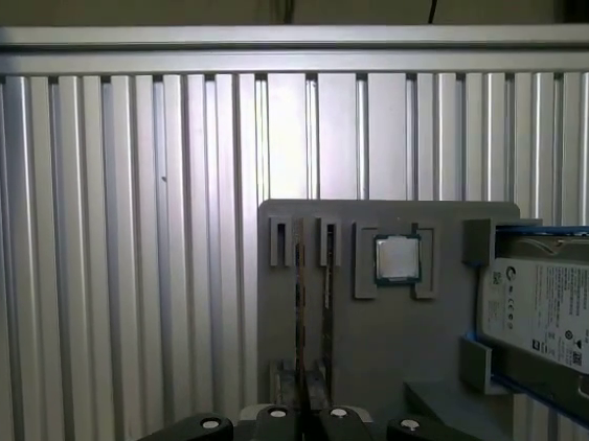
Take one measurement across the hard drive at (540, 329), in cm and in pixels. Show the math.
Physical span: about 10.5 cm
Endpoints: (540, 227), (540, 397)
Span in the image = 397 - 227 = 170 px
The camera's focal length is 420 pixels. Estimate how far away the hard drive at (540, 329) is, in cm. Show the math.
Depth = focal length * physical span / span in the image = 420 * 10.5 / 170 = 25.9 cm
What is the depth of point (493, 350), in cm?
29.9
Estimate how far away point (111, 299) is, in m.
0.32
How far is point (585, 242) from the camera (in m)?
0.22
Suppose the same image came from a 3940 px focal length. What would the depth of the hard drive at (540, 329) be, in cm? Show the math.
Depth = focal length * physical span / span in the image = 3940 * 10.5 / 170 = 243.4 cm
